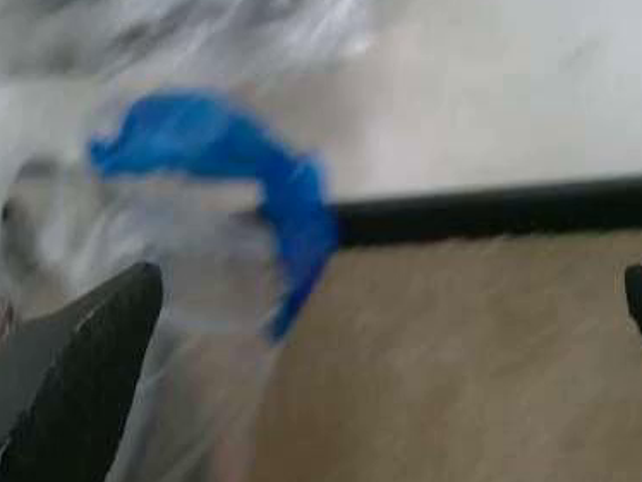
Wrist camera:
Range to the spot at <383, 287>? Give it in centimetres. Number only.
57
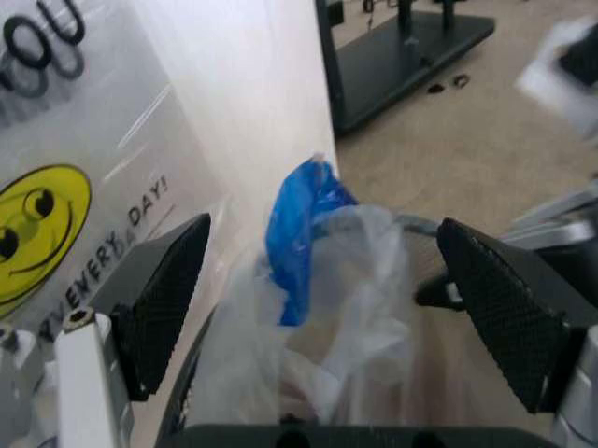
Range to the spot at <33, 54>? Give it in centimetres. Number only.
24
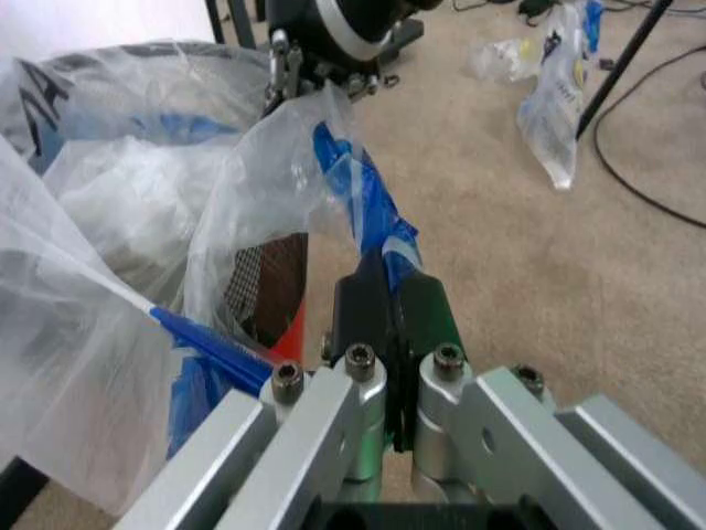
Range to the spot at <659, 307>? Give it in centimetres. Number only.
51
